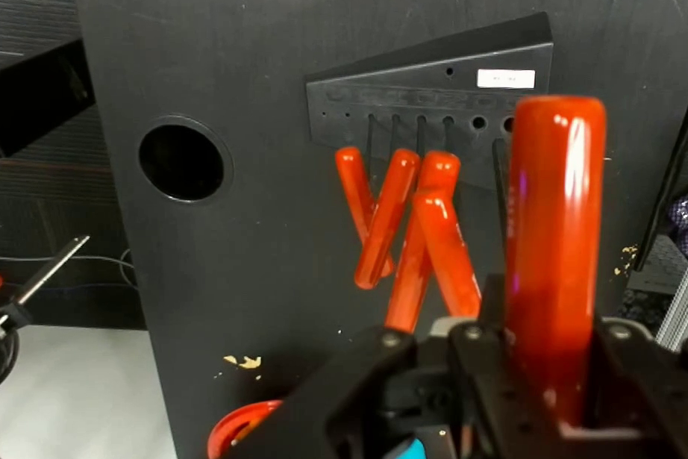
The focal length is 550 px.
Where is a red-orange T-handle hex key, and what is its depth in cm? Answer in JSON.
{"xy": [554, 204], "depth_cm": 12.1}
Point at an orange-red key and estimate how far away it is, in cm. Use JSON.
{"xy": [405, 160], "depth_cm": 25.5}
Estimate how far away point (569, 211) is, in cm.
12.1
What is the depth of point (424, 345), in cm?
12.9
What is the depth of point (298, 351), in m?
0.601
